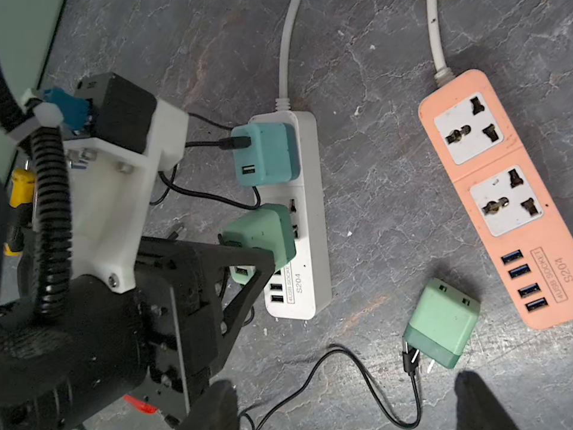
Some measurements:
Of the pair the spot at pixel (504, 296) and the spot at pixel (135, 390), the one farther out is the spot at pixel (504, 296).
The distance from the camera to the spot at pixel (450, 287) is 29.0 centimetres.
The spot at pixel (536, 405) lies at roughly 27.9 centimetres from the camera.
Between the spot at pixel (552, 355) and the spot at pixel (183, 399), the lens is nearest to the spot at pixel (183, 399).
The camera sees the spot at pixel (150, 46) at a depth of 42.3 centimetres.
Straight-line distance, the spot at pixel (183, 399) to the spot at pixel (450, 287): 19.3 centimetres.
